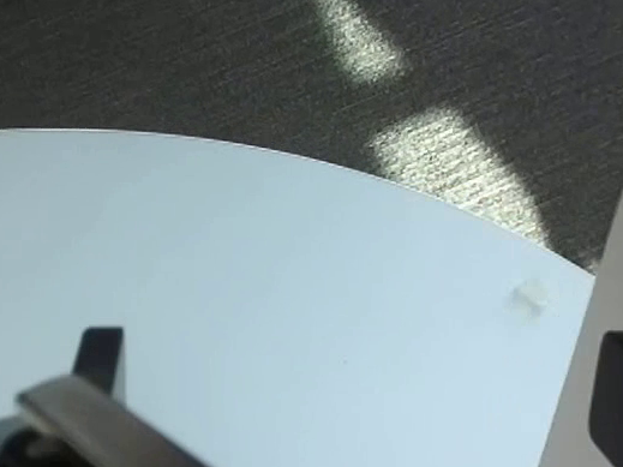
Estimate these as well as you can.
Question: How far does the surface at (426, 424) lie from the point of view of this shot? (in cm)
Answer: about 43.0 cm

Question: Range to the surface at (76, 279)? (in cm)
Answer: about 38.3 cm

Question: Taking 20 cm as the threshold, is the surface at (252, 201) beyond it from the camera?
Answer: yes

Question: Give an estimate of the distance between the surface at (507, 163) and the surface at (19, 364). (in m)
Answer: about 0.943 m

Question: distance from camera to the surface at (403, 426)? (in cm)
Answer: about 42.8 cm

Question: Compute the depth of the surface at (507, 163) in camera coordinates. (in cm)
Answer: about 122.6 cm

